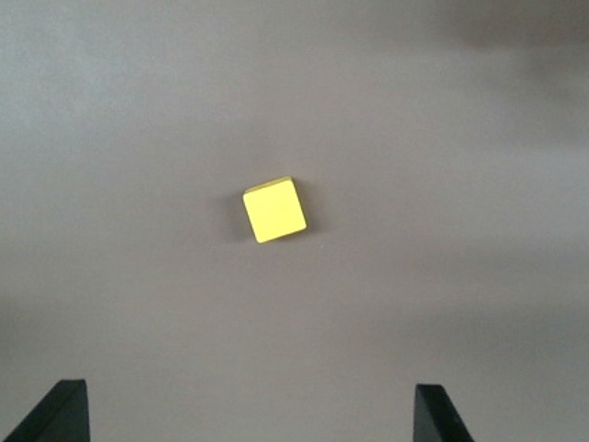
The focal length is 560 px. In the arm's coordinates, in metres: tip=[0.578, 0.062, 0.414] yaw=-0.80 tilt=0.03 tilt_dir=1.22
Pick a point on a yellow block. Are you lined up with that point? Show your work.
Yellow block: pixel (271, 204)
Going straight down, the gripper lands at: (283, 226)
Error right in the picture ≈ -0.012 m
Error up in the picture ≈ 0.021 m
Picture right, in the arm's axes = (cos(yaw), sin(yaw)) = (cos(-0.80), sin(-0.80)) = (0.697, -0.717)
Picture up, in the arm's axes = (-sin(yaw), cos(yaw)) = (0.717, 0.697)
Move = error right * picture right + error up * picture up = -0.012 * (0.697, -0.717) + 0.021 * (0.717, 0.697) = (0.007, 0.023) m
New position = tip + move = (0.578, 0.062) + (0.007, 0.023) = (0.585, 0.085) m
Distance to move = sqrt(0.007^2 + 0.023^2) = 0.024 m
Lined up (within 0.02 m)? 0.024 >= 0.02, so no
